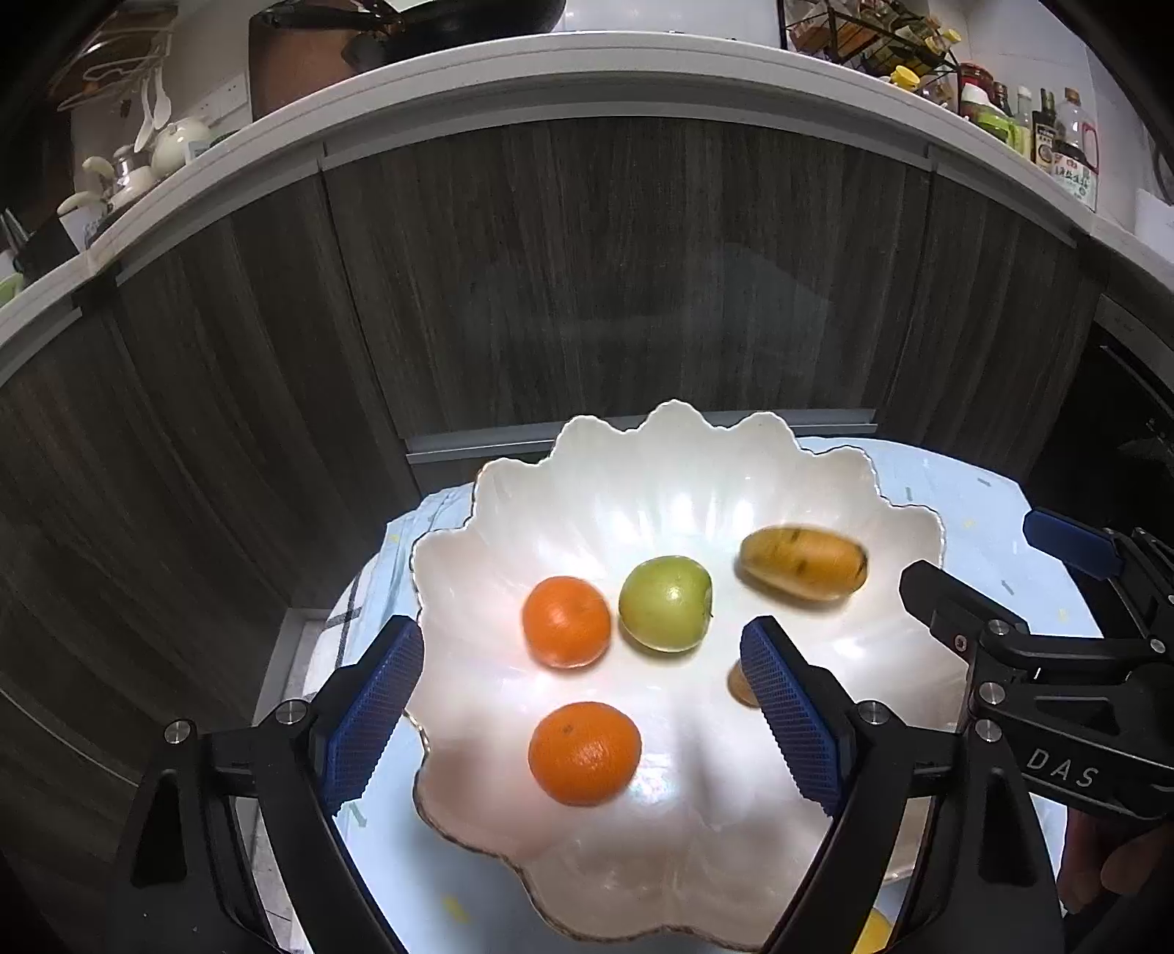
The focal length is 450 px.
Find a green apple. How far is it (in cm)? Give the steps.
Position in the image: (666, 597)
Edges: (665, 556), (665, 651)
Span in the image = 651 - 556 = 95 px
Actual span ≈ 4.5 cm
Distance = focal length × actual span / span in the image = 450 × 4.5 / 95 = 21.3 cm
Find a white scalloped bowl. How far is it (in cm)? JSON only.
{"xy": [706, 846], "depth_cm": 14.7}
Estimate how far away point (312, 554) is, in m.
0.622
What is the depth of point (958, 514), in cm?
27.4
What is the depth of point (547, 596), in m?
0.212
